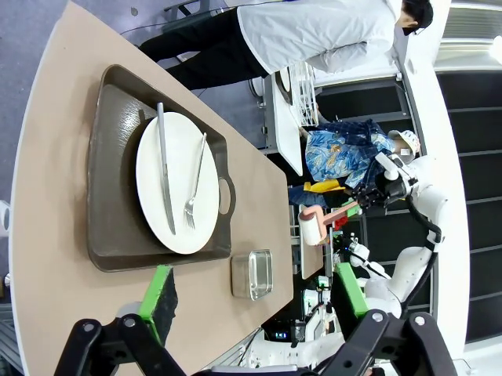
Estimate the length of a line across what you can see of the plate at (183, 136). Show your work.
Actual size ≈ 25.0 cm
Edges: (165, 113), (189, 253)
Apparent size = √((189 − 165)² + (253 − 113)²) = 142 px
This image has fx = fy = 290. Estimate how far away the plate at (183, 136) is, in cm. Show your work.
Distance from the camera = focal length × actual size ÷ apparent size = 290 × 25.0 ÷ 142 = 51.1 cm
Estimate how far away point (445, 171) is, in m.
3.708
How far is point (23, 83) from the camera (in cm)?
87.9
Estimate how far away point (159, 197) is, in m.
0.447
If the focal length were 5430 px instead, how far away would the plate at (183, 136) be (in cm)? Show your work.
Distance from the camera = focal length × actual size ÷ apparent size = 5430 × 25.0 ÷ 142 = 956.0 cm
